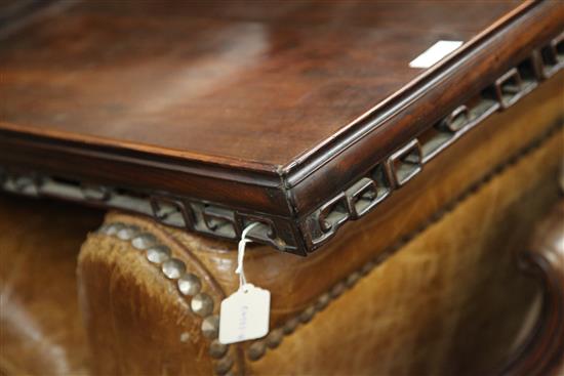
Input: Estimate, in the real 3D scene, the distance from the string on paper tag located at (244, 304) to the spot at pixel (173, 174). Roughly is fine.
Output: roughly 9 cm
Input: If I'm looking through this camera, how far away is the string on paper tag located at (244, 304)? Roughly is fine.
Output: roughly 73 cm
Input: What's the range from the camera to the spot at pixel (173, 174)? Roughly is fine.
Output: roughly 72 cm
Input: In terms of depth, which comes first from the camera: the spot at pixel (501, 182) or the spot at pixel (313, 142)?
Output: the spot at pixel (313, 142)
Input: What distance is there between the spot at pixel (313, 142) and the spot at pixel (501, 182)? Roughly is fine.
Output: roughly 27 cm
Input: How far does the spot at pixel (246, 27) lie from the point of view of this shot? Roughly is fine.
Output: roughly 90 cm
